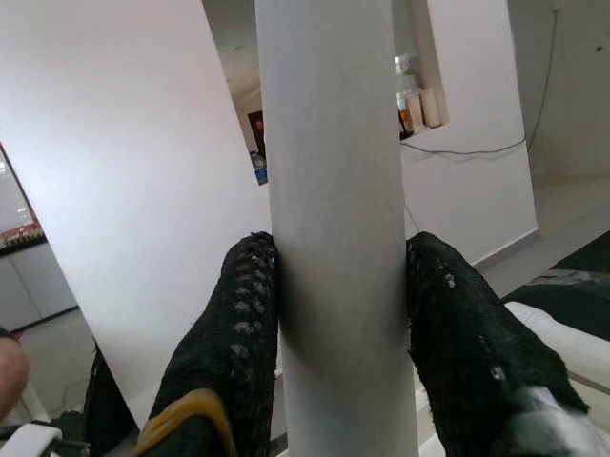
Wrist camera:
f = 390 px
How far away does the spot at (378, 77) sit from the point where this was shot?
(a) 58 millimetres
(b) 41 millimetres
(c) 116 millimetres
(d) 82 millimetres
d
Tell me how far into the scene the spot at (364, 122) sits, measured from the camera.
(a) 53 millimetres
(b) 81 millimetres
b
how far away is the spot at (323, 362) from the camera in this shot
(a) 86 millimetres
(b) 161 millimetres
a
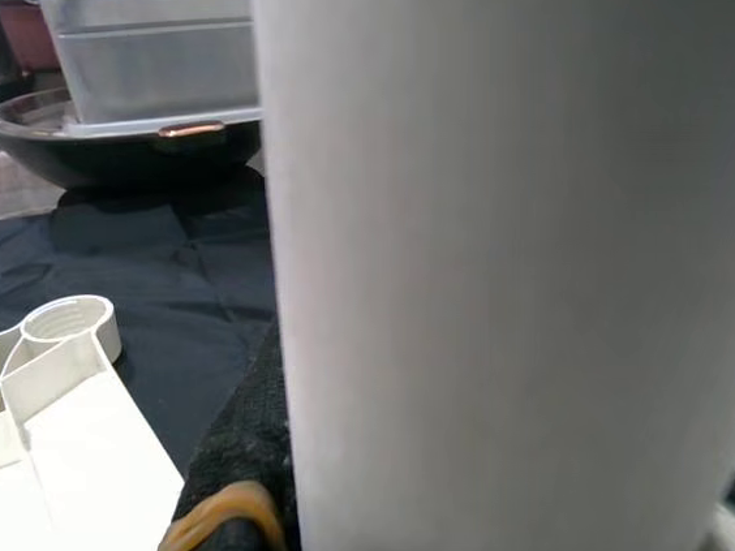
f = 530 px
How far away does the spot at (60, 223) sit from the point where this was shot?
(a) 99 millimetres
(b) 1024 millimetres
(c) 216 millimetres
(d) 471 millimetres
d
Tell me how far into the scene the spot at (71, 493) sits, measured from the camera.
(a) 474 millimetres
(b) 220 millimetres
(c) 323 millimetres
b
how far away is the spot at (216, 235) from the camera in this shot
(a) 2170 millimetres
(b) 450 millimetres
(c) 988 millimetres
b
